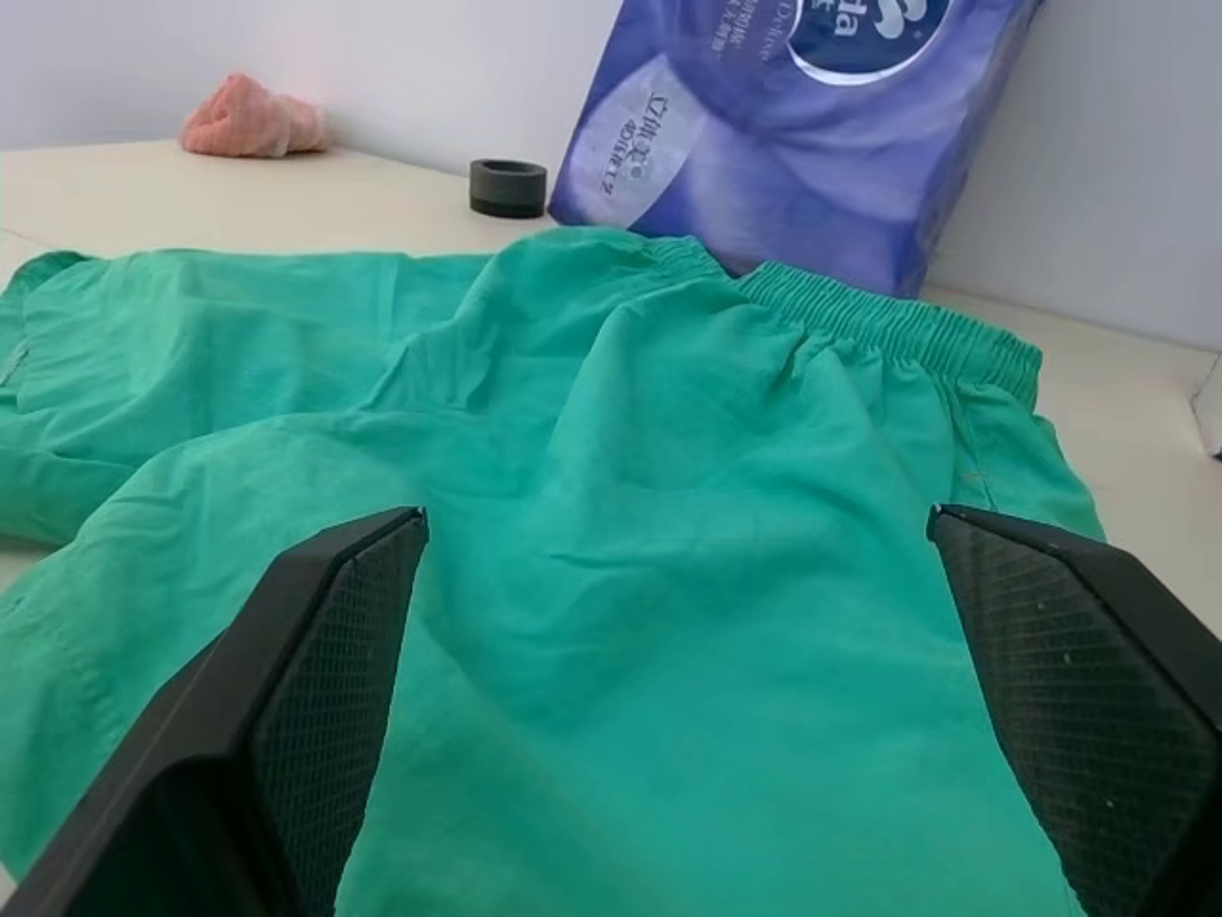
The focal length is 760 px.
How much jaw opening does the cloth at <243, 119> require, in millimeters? 65
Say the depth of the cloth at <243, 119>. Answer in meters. 0.662
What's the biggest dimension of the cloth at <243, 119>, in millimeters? 116
